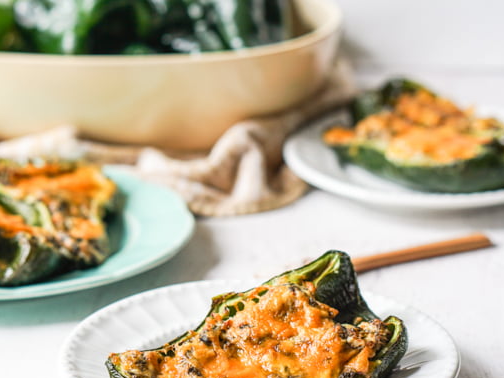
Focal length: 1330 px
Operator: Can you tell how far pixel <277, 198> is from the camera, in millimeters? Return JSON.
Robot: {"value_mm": 767}
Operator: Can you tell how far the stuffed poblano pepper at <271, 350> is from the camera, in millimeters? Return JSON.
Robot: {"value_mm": 504}
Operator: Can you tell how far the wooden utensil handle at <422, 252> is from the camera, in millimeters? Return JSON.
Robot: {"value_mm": 676}
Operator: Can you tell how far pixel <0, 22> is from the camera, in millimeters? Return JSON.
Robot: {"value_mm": 817}
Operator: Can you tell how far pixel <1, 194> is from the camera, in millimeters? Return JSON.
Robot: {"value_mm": 687}
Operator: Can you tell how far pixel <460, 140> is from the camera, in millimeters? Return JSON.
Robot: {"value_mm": 736}
